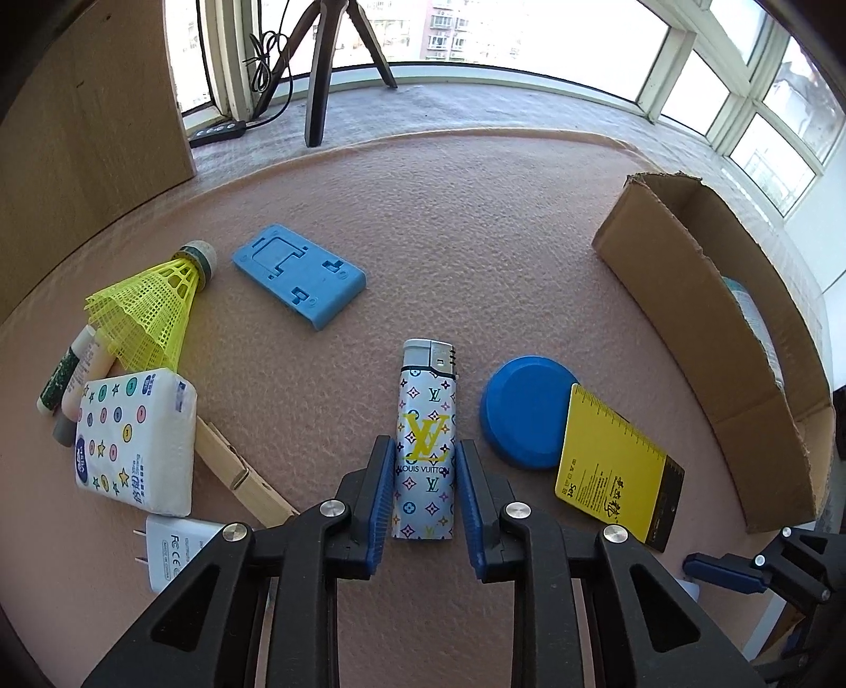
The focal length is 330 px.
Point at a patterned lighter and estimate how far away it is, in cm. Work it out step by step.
Position in the image: (424, 471)
Opposite edges: (396, 438), (455, 440)
Size in the image = √((455 − 396)² + (440 − 438)²) = 59 px
Physical size ≈ 2.2 cm
Depth = focal length × physical size ÷ size in the image = 330 × 2.2 ÷ 59 = 12.3 cm
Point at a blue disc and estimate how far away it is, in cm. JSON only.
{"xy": [524, 409], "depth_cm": 12.3}
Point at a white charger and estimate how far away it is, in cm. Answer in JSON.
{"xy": [174, 541], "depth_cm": 7.8}
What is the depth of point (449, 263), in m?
0.173
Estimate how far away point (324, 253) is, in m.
0.158
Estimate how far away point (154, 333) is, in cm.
9.5
